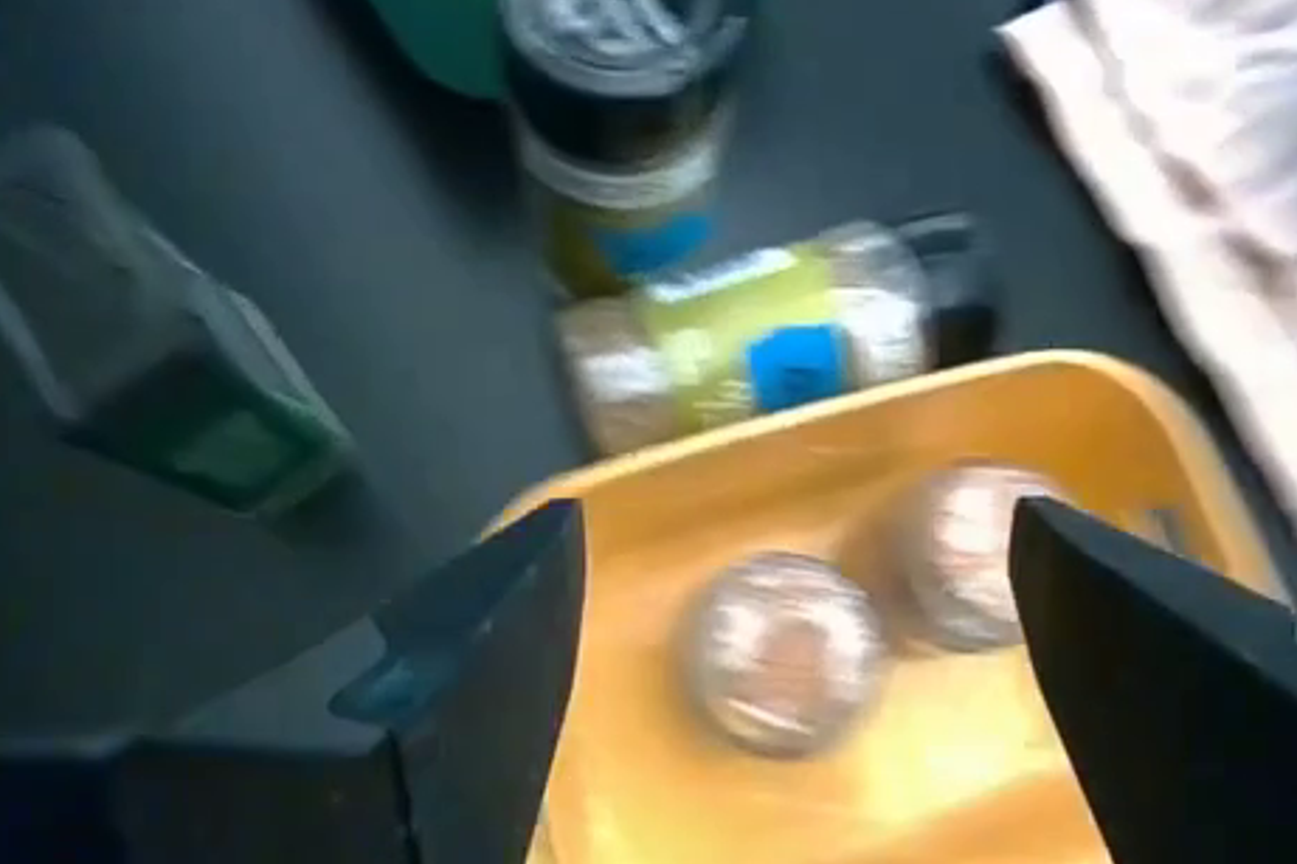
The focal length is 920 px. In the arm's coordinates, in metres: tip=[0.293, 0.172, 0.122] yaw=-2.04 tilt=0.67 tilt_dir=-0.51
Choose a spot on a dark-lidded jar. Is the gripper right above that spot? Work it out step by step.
Dark-lidded jar: pixel (625, 15)
Going straight down, the gripper lands at: (770, 590)
Error right in the picture ≈ -0.028 m
Error up in the picture ≈ 0.096 m
Picture right, in the arm's axes = (cos(yaw), sin(yaw)) = (cos(-2.04), sin(-2.04)) = (-0.452, -0.892)
Picture up, in the arm's axes = (-sin(yaw), cos(yaw)) = (0.892, -0.452)
Move = error right × picture right + error up × picture up = -0.028 × (-0.452, -0.892) + 0.096 × (0.892, -0.452) = (0.098, -0.018) m
New position = tip + move = (0.293, 0.172) + (0.098, -0.018) = (0.391, 0.154) m
Distance to move = √(0.098² + (-0.018)²) = 0.100 m
Lined up (within 0.02 m)? 0.100 ≥ 0.02, so no
